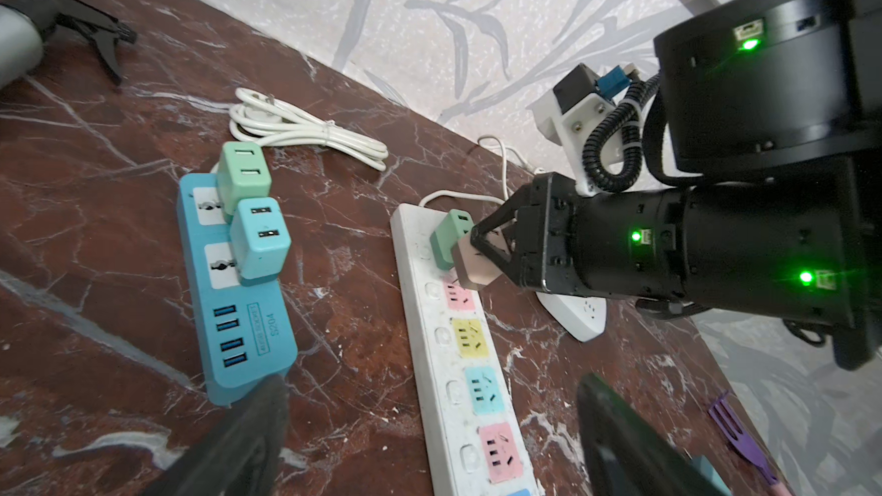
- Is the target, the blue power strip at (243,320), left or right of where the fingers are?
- left
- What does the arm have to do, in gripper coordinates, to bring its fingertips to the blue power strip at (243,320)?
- left by 4.8 in, then down by 3.0 in, then forward by 4.2 in
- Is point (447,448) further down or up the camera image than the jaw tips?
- down
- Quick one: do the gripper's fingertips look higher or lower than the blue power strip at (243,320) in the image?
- lower
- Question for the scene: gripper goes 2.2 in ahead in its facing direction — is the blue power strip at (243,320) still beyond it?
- yes
